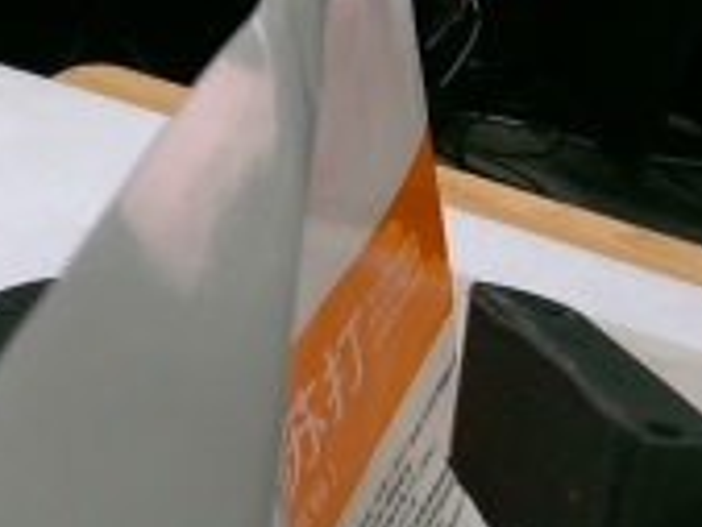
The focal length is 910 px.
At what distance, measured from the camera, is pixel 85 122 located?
1.472ft

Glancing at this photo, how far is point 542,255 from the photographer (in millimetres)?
401

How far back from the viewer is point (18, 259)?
13.68 inches

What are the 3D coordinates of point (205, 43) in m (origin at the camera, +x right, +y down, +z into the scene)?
(-0.251, -0.374, 1.539)

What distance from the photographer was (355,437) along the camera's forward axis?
0.133 metres

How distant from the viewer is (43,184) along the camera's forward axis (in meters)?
0.396

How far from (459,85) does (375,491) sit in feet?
5.979

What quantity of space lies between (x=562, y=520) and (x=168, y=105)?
453 millimetres

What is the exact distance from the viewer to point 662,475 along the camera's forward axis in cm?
8.0

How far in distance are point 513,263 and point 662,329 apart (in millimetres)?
62

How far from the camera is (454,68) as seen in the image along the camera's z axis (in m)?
1.841

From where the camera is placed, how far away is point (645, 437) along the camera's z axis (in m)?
0.079

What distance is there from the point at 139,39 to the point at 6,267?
1213mm

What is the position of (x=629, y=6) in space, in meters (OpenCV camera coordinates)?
(0.439, -0.417, 1.601)

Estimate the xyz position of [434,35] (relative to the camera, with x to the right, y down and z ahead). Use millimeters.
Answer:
(149, -439, 1831)

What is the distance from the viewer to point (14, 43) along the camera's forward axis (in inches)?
50.29
